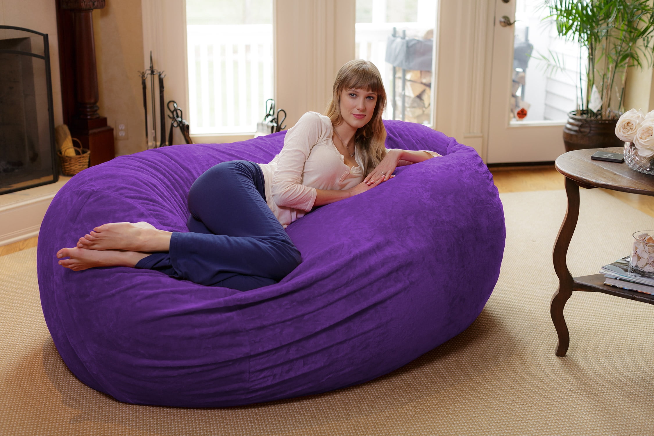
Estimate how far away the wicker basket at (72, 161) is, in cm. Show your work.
Edge pixels: (72, 137), (72, 176)
True size across the view: about 23.6 cm
Size in pixels = 176 - 137 = 39 px
Focal length: about 590 px
Depth = focal length * true size / size in pixels = 590 * 23.6 / 39 = 357.0 cm
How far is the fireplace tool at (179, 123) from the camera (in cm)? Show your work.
Edge pixels: (169, 100), (172, 144)
True size across the view: about 30.3 cm
Size in pixels = sqrt((172 - 169)^2 + (144 - 100)^2) = 44 px
Depth = focal length * true size / size in pixels = 590 * 30.3 / 44 = 406.3 cm
